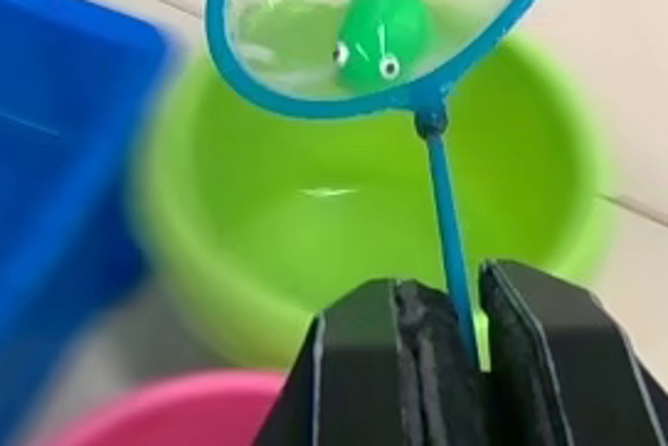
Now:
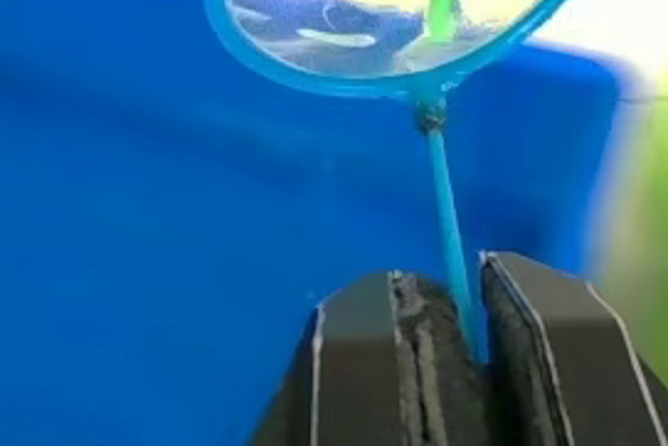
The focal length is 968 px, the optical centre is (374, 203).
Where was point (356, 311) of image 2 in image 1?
on the gripper
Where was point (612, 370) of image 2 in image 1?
on the gripper
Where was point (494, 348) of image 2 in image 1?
on the gripper
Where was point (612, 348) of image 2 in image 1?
on the gripper
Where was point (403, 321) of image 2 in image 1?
on the gripper
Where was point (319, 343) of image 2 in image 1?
on the gripper
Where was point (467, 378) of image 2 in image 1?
on the gripper
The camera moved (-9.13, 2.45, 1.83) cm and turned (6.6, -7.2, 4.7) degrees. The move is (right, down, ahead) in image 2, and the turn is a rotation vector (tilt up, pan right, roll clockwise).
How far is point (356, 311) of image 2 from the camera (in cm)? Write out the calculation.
Same point in image 1: it moves with the camera, so can't triangulate
Depth by eye ≈ 7.9 cm
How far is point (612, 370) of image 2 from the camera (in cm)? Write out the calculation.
Same point in image 1: it moves with the camera, so can't triangulate
Depth by eye ≈ 6.9 cm
